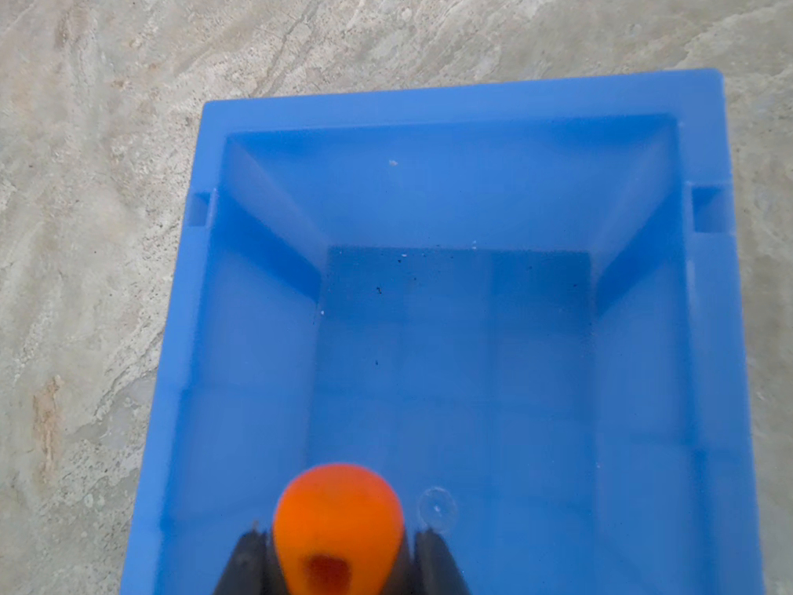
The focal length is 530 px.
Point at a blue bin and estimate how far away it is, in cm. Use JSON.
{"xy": [453, 304], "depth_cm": 24.6}
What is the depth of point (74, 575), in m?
0.27
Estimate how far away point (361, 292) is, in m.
0.26
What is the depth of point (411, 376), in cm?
24.4
